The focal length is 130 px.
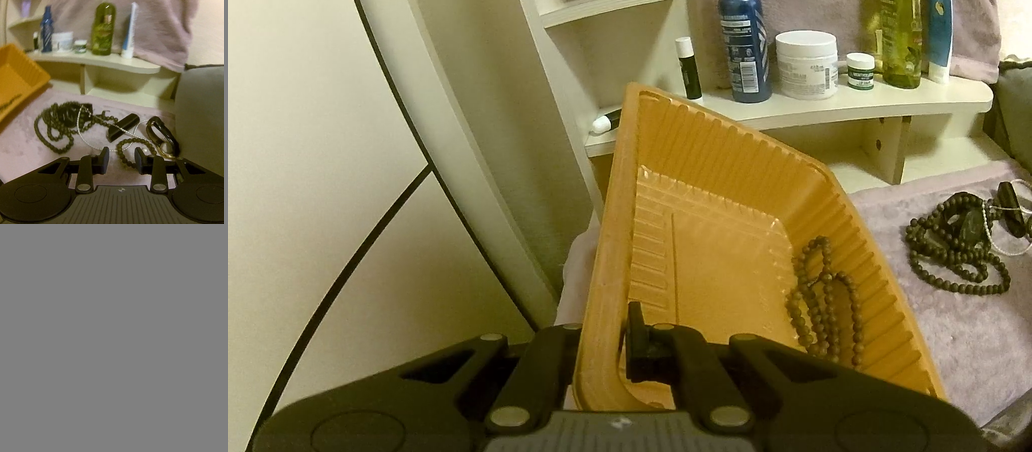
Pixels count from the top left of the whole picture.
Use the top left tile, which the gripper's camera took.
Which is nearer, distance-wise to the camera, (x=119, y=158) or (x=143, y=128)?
(x=119, y=158)

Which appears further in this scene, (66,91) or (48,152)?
(66,91)

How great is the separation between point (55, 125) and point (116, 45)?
0.777 ft

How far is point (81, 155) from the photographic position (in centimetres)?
18.8

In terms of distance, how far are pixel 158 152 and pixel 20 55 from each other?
0.43 meters

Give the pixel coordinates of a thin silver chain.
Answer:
(83,139)

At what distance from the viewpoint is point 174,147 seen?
18.9 cm

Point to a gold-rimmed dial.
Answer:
(163, 135)

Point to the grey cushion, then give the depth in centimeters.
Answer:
[221,120], 11.4 centimeters

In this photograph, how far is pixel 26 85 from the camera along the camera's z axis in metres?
0.31

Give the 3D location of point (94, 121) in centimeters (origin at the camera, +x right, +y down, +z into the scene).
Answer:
(-3.2, 1.7, 24.1)

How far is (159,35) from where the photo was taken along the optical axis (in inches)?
9.92

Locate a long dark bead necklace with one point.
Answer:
(52, 127)

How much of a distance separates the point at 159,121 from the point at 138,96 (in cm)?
16.1

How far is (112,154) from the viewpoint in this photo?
19.3 centimetres

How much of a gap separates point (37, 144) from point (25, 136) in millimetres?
36

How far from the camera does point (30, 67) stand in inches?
11.81

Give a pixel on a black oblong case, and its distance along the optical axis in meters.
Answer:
(123, 124), 0.229 meters

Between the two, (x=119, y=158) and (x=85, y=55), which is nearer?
(x=119, y=158)

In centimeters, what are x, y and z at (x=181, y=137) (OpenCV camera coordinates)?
(11.9, 4.2, 19.6)

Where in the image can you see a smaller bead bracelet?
(128, 151)

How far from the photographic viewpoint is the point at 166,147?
0.675ft

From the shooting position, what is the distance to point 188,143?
16.7 centimetres
